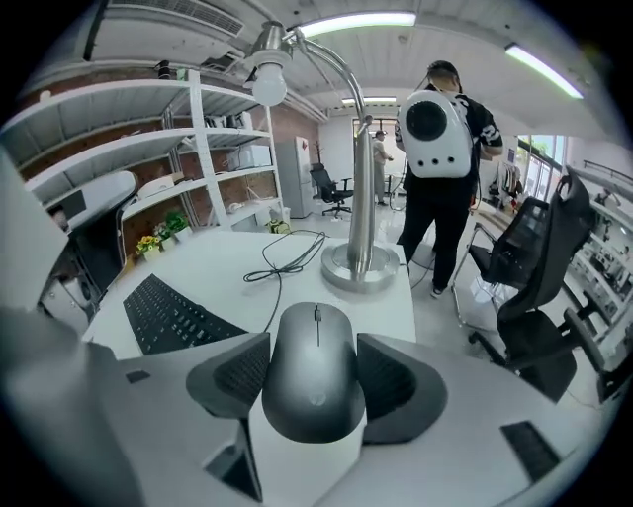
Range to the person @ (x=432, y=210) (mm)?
761 millimetres
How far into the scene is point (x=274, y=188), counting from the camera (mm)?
2715 millimetres
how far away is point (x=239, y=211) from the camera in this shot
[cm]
152.4 centimetres
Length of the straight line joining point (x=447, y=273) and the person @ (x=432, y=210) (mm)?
546 millimetres
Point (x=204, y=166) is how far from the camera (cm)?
92.2 centimetres
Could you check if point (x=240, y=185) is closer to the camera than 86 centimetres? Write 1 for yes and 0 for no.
0
